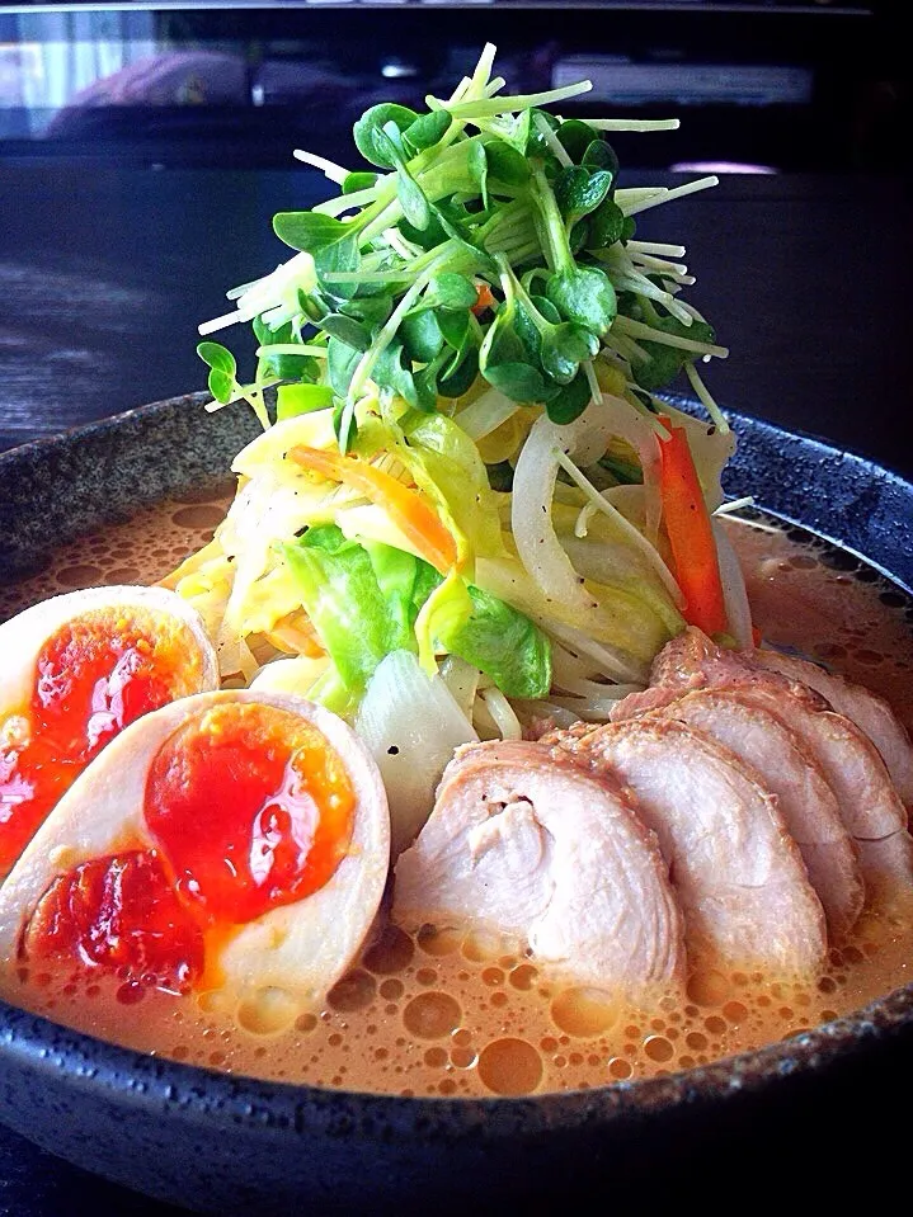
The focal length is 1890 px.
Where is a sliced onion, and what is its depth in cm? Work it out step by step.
Position in the image: (410, 737)
Opposite edges: (408, 651), (410, 842)
Size in pixels = √((410 − 408)² + (842 − 651)²) = 191 px
Actual size ≈ 2.6 cm
Distance from the camera = focal length × actual size / size in pixels = 1890 × 2.6 / 191 = 25.7 cm
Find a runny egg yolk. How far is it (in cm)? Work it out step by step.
Position in the image: (205, 849)
Opposite edges: (27, 958), (326, 743)
Size in pixels = √((326 − 27)² + (958 − 743)²) = 368 px
Actual size ≈ 4.7 cm
Distance from the camera = focal length × actual size / size in pixels = 1890 × 4.7 / 368 = 24.1 cm
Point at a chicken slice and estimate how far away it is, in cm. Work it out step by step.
Position in the image: (545, 868)
Opposite edges: (436, 802), (682, 949)
Size in pixels = √((682 − 436)² + (949 − 802)²) = 287 px
Actual size ≈ 3.7 cm
Distance from the camera = focal length × actual size / size in pixels = 1890 × 3.7 / 287 = 24.4 cm
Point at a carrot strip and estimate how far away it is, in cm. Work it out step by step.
Position in the image: (690, 533)
Opposite edges: (664, 416), (710, 632)
Size in pixels = √((710 − 664)² + (632 − 416)²) = 221 px
Actual size ≈ 3.3 cm
Distance from the camera = focal length × actual size / size in pixels = 1890 × 3.3 / 221 = 28.2 cm
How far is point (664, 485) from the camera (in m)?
0.28
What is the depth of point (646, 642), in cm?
27.4
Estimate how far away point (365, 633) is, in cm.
26.5
